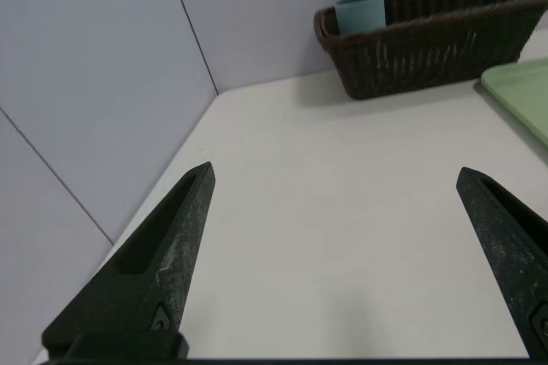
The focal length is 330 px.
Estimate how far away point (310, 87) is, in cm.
56.1
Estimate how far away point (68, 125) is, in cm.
29.5
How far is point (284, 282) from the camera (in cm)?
24.6
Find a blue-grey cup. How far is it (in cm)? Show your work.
Location: (370, 15)
Edge pixels: (336, 17), (384, 14)
Apparent size = sqrt((384 - 336)^2 + (17 - 14)^2) = 48 px
Physical size ≈ 6.8 cm
Depth = focal length * physical size / apparent size = 330 * 6.8 / 48 = 46.8 cm
